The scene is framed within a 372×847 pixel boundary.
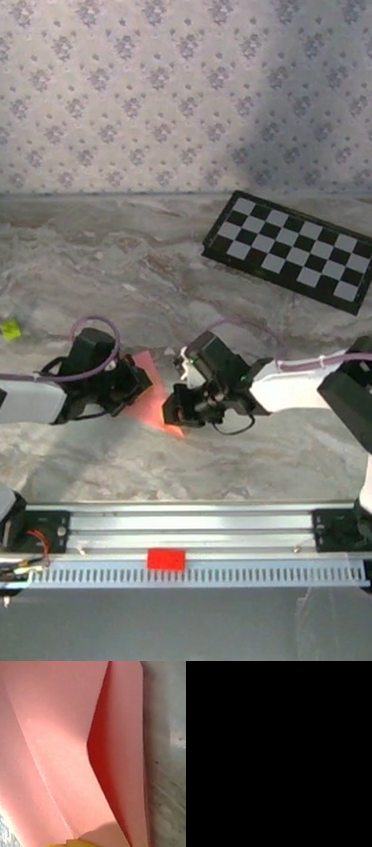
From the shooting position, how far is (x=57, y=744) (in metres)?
0.087

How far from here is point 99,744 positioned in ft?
0.259

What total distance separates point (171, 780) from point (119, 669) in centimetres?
2.3

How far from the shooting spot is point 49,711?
86 millimetres

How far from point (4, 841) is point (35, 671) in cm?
5.9

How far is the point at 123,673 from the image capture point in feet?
0.230

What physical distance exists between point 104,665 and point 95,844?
42 mm

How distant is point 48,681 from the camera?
0.084 m

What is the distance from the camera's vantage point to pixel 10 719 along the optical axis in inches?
3.87

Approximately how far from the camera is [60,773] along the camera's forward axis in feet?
0.295

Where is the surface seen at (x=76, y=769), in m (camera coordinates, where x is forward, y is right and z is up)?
(0.086, -0.004, -0.003)

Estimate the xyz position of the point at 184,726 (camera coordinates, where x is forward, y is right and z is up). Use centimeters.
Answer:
(6.7, 1.6, 0.5)

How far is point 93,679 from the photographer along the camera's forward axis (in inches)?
2.97

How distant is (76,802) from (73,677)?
2.9 cm

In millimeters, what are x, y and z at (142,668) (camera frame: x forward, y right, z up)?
(68, 9, 16)

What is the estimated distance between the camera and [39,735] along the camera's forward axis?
0.091 meters

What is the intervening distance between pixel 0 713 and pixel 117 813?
0.139ft
